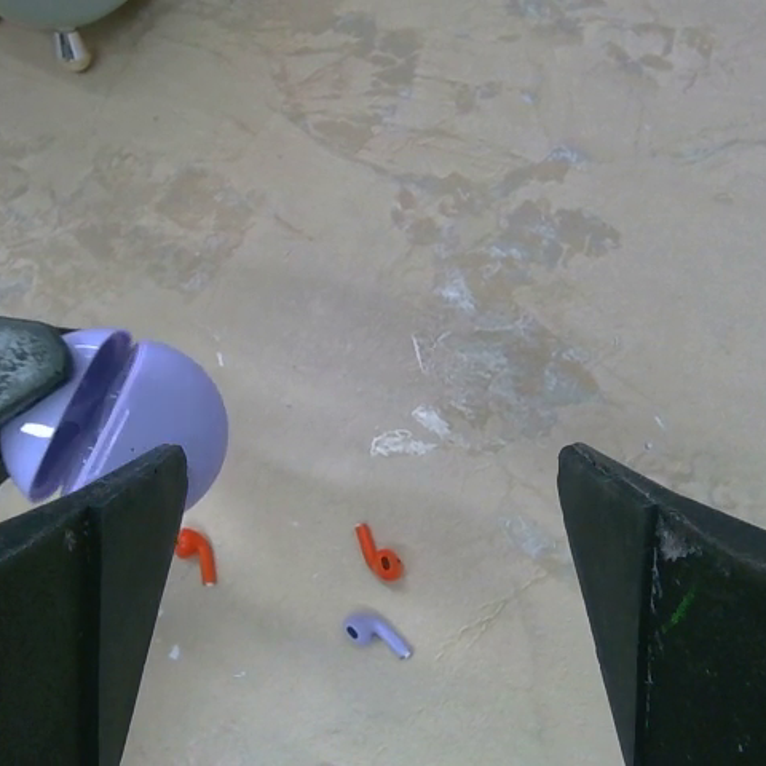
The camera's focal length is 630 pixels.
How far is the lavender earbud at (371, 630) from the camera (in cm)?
29.5
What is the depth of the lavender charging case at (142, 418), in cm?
15.1
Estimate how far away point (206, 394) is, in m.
0.165
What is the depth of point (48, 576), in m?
0.087
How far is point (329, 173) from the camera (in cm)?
38.4
